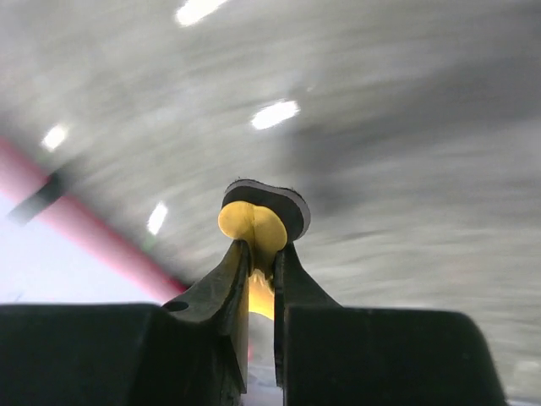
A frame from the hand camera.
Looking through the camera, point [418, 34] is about 11.2 centimetres away.
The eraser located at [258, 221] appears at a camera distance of 11.7 centimetres.
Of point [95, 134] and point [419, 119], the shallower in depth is point [419, 119].
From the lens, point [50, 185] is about 25.3 centimetres away.
